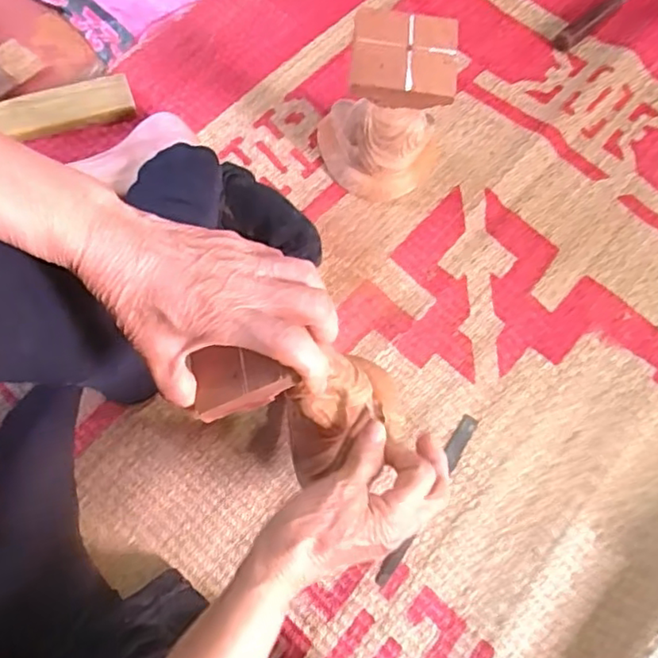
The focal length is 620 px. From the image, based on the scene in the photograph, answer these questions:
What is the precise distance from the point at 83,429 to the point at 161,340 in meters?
0.227

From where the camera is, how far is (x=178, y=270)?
1.077 feet

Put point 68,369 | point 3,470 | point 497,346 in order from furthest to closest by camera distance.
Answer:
point 497,346 > point 3,470 > point 68,369

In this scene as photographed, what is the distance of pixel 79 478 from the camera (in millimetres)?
500

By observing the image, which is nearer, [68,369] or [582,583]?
[68,369]

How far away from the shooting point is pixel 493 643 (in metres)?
0.481

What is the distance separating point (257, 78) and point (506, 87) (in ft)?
0.862

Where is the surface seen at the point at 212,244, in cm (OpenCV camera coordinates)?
(-6.6, -4.7, 34.5)

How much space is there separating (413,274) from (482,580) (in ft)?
0.901

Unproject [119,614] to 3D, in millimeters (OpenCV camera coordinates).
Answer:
(-148, 202, 423)

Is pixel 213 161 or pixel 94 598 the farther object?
pixel 213 161

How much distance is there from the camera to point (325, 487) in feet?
1.243

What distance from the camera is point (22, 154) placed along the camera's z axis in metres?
0.302

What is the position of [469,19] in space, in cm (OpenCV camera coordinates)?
(15.2, -33.7, 69.0)

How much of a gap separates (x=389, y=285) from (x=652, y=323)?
24.7 cm

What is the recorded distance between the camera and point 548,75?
680 mm

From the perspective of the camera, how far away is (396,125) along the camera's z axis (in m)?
0.524

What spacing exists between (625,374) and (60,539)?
493 mm

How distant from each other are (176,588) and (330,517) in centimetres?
16.8

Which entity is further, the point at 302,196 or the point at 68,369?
the point at 302,196

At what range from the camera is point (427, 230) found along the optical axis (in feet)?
1.981

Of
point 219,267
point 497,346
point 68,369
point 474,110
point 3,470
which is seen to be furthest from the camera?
point 474,110

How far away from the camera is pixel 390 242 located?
596 millimetres
